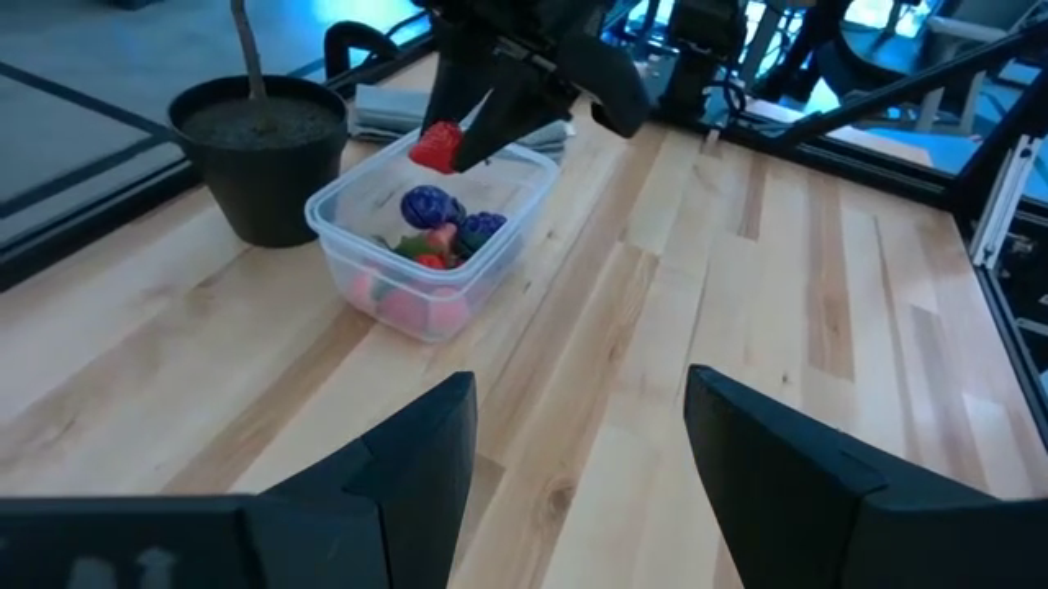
Query: How wide do my fingers need to spread to hold the red strawberry at (436, 148)?
[A] 2.5 centimetres [B] 5.1 centimetres [C] 1.2 centimetres
Result: A
Query: From the camera, how far is the red strawberry at (436, 148)?
[A] 33.0 centimetres [B] 119.6 centimetres [C] 62.8 centimetres
Result: A
